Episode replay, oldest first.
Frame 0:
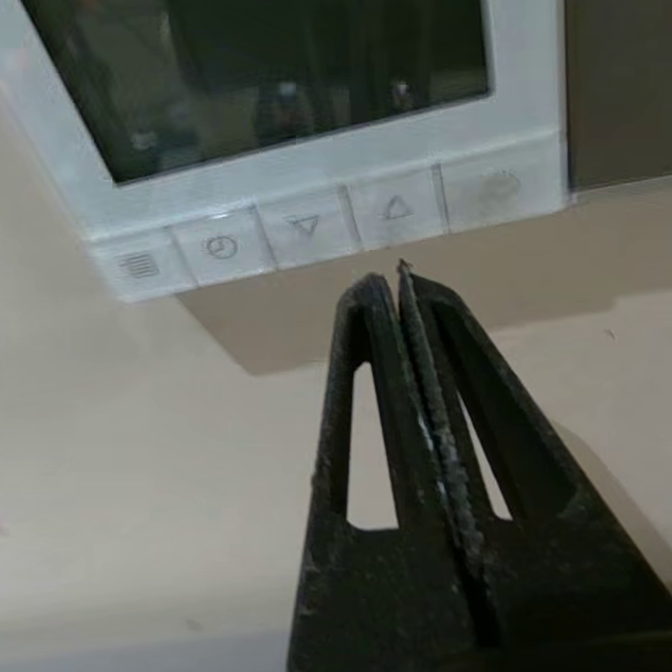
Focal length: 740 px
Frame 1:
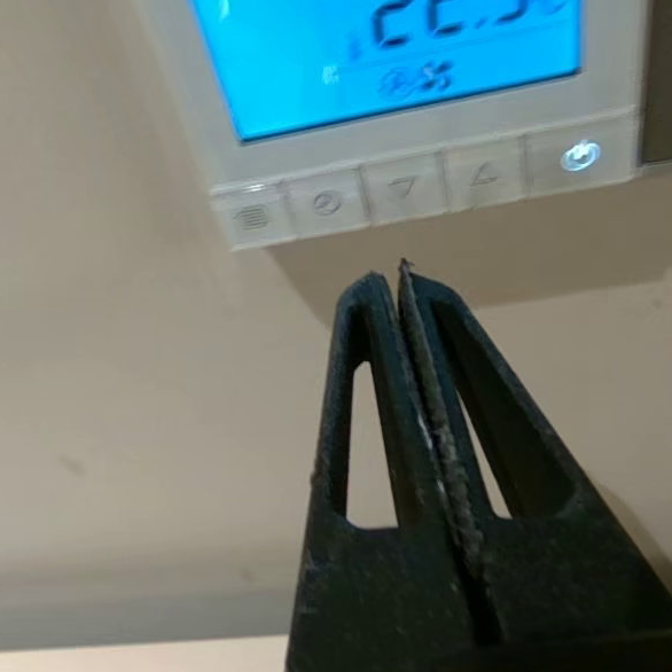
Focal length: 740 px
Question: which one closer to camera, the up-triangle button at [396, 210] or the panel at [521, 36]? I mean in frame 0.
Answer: Closer: the panel

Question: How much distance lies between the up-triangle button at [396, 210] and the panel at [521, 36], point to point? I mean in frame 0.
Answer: My estimate is 1.3 inches.

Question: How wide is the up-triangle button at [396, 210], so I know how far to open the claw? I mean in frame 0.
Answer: Somewhere near 0.6 inches.

